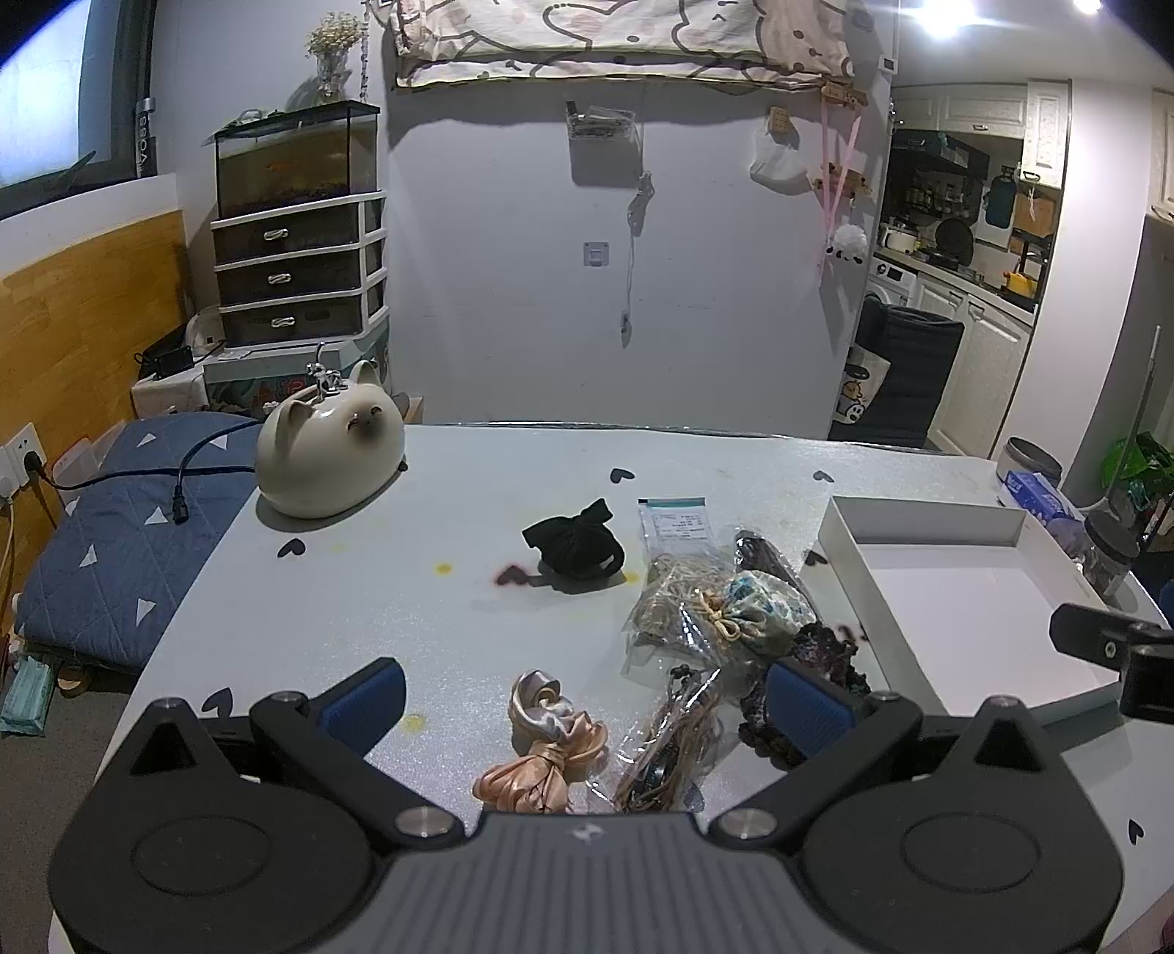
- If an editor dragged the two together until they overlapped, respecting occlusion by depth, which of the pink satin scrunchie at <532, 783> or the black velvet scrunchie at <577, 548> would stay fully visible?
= the pink satin scrunchie
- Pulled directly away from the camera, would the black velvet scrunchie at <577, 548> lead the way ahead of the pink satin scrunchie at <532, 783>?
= yes
